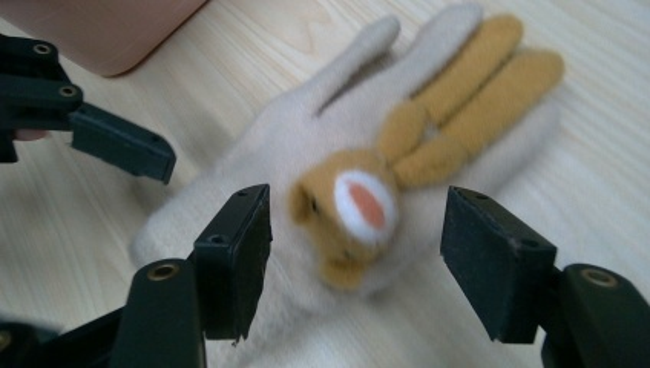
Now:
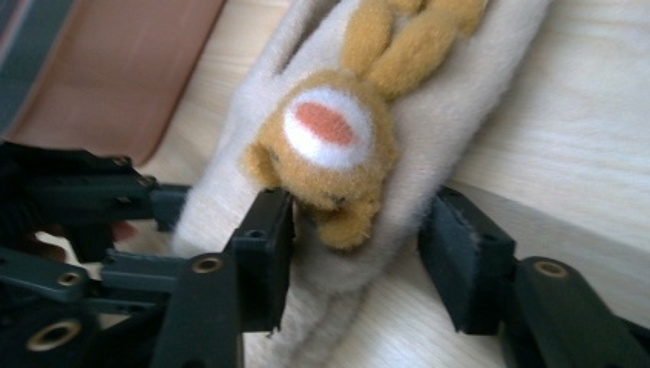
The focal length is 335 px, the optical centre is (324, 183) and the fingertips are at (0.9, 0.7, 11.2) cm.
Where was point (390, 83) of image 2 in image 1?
[407, 180]
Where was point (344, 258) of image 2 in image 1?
[333, 293]
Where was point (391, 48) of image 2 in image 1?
[416, 154]
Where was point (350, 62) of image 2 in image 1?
[385, 150]
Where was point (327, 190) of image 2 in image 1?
[349, 251]
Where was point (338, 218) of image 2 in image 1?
[341, 266]
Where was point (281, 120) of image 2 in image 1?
[332, 184]
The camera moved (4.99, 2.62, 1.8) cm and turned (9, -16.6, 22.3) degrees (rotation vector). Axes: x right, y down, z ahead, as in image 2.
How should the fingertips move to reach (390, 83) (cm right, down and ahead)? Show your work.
Same point in image 1: (407, 180)
Lens distortion: small
Without the rotation = (407, 180) rotated by (-9, 16.6, -22.3) degrees = (522, 179)
Disparity in x = 522 - 390 = 132 px
Pixels from centre = 522 - 324 = 198 px
Depth = (focal length * move right - pixels from centre * move ahead) / disparity = (335 * 4.99 - 198 * 1.8) / 132 = (1671.65 - 356.4) / 132 = 1315.25 / 132 = 10.0 cm
Right of the camera = (x - centre x) * depth / focal length = (390 - 324) * 10.0 / 335 = 2.0 cm
Down from the camera = (y - centre y) * depth / focal length = (83 - 183) * 10.0 / 335 = -3.0 cm
From the fingertips = (right, down, depth) - fingertips = (2.0, -3.0, 10.0) - (0.9, 0.7, 11.2) = (1.1, -3.7, -1.2) cm
Between the fingers? no
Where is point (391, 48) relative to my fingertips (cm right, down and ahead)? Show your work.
Same point in image 1: (416, 154)
Lens distortion: small
Without the rotation = (416, 154) rotated by (-9, 16.6, -22.3) degrees = (518, 149)
Disparity in x = 518 - 391 = 127 px
Pixels from centre = 518 - 324 = 194 px
Depth = (focal length * move right - pixels from centre * move ahead) / disparity = (335 * 4.99 - 194 * 1.8) / 127 = (1671.65 - 349.2) / 127 = 1322.45 / 127 = 10.4 cm
Right of the camera = (x - centre x) * depth / focal length = (391 - 324) * 10.4 / 335 = 2.1 cm
Down from the camera = (y - centre y) * depth / focal length = (48 - 183) * 10.4 / 335 = -4.2 cm
From the fingertips = (right, down, depth) - fingertips = (2.1, -4.2, 10.4) - (0.9, 0.7, 11.2) = (1.2, -4.9, -0.8) cm
Between the fingers? no
